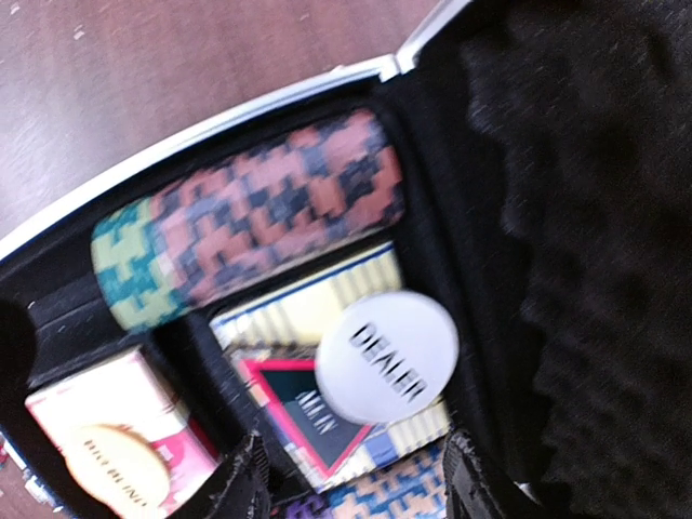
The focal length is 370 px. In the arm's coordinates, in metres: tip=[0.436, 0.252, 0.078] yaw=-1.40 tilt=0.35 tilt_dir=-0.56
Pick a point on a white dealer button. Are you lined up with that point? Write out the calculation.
White dealer button: at (385, 362)
Going straight down, the gripper lands at: (340, 410)
Error right in the image ~ 0.015 m
Error up in the image ~ 0.016 m
Image right, in the arm's axes = (cos(yaw), sin(yaw)) = (cos(-1.40), sin(-1.40)) = (0.170, -0.985)
Image up, in the arm's axes = (-sin(yaw), cos(yaw)) = (0.985, 0.170)
Move = error right * image right + error up * image up = 0.015 * (0.170, -0.985) + 0.016 * (0.985, 0.170) = (0.018, -0.012) m
Target = tip + move = (0.436, 0.252) + (0.018, -0.012) = (0.454, 0.240) m
Length of the move = sqrt(0.018**2 + (-0.012)**2) = 0.022 m
Lined up (within 0.02 m)? 0.022 >= 0.02, so no
